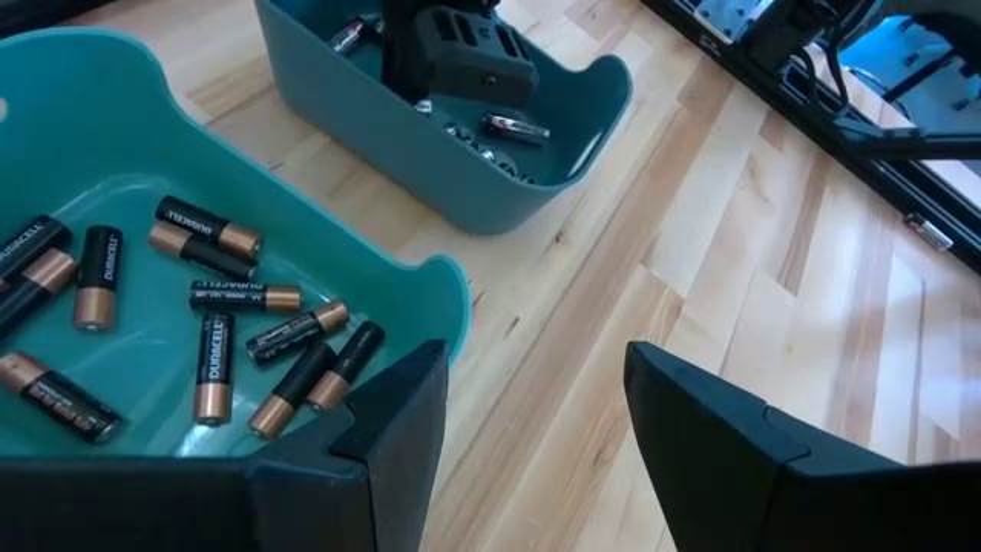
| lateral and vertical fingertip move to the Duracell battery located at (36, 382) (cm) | left: 19 / down: 5 |
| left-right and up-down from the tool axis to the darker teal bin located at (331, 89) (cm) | left: 10 / up: 6 |
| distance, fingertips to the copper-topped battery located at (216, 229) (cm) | 21 |
